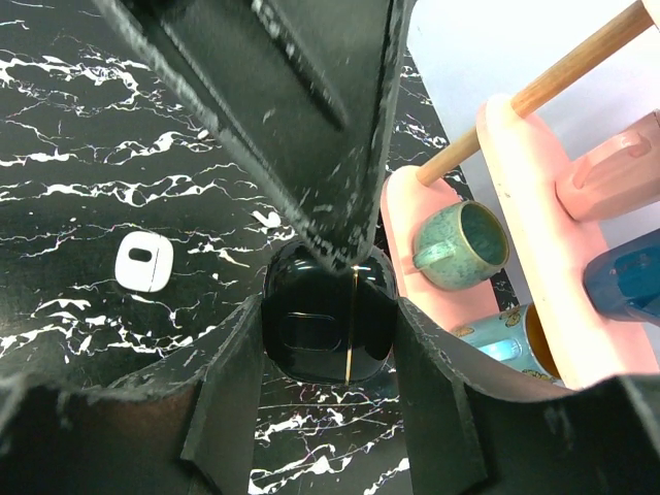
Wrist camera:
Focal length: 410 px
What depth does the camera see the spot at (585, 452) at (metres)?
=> Somewhere near 0.039 metres.
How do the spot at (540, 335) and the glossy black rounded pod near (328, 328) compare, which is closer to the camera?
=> The glossy black rounded pod near (328, 328) is nearer.
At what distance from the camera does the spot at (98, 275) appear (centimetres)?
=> 34.5 centimetres, roughly.
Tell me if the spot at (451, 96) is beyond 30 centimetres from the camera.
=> Yes
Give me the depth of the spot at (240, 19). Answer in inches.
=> It's 3.2 inches away.
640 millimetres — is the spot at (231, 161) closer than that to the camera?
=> Yes
